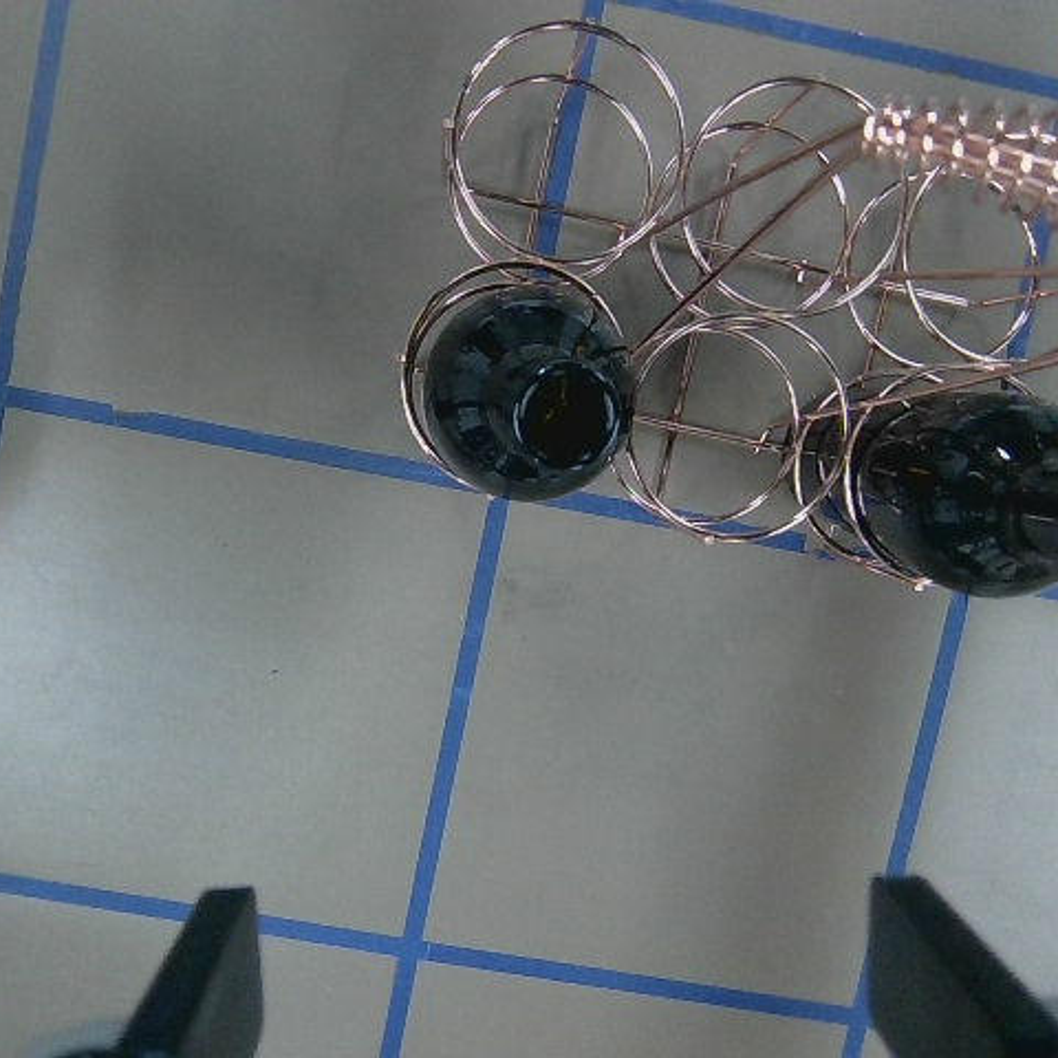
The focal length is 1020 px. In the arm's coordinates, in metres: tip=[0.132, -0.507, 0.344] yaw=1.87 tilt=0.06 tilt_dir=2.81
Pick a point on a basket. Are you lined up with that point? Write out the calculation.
Basket: at (739, 289)
Spot straight below the gripper: (482, 619)
Error right in the image ≈ 0.125 m
Error up in the image ≈ 0.159 m
Image right, in the arm's axes = (cos(yaw), sin(yaw)) = (cos(1.87), sin(1.87)) = (-0.295, 0.956)
Image up, in the arm's axes = (-sin(yaw), cos(yaw)) = (-0.956, -0.295)
Move = error right * image right + error up * image up = 0.125 * (-0.295, 0.956) + 0.159 * (-0.956, -0.295) = (-0.189, 0.073) m
Target = tip + move = (0.132, -0.507) + (-0.189, 0.073) = (-0.057, -0.434) m
Distance to move = sqrt((-0.189)^2 + 0.073^2) = 0.203 m
Lined up (within 0.02 m)? 0.203 >= 0.02, so no
